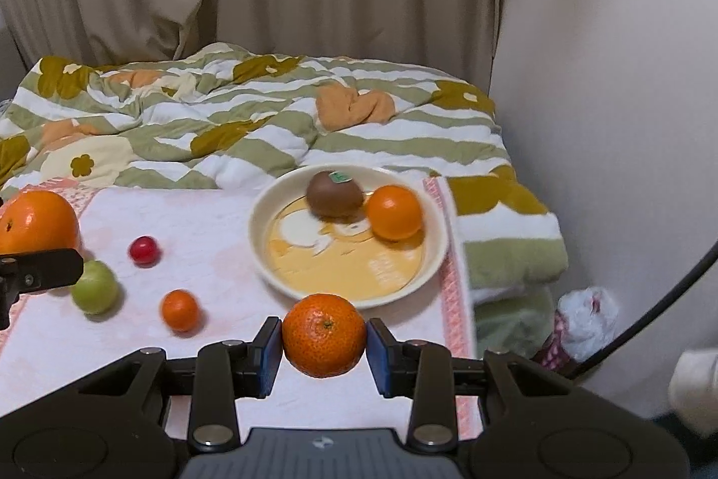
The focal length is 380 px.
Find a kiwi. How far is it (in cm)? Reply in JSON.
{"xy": [334, 194], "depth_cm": 39.0}
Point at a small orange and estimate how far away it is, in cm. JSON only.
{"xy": [392, 208], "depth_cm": 36.4}
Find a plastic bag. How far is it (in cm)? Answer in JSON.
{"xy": [588, 312], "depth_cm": 60.3}
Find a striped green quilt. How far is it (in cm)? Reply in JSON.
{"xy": [225, 117], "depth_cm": 95.8}
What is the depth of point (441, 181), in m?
0.48
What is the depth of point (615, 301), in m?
0.57
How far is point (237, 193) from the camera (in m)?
0.46
